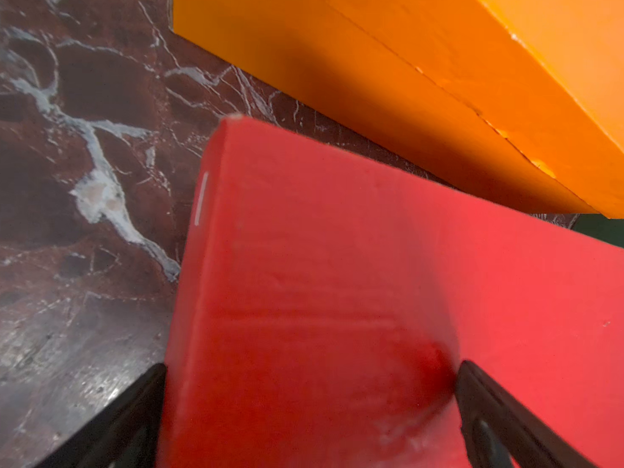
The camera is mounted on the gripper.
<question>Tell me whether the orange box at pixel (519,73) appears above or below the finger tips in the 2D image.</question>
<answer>above</answer>
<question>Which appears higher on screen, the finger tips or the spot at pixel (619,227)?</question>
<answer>the spot at pixel (619,227)</answer>
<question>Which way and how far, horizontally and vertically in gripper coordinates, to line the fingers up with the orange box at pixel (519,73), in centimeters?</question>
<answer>8.5 cm to the right / 8.3 cm up</answer>
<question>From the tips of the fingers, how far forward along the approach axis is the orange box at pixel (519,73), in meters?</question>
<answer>0.066 m</answer>
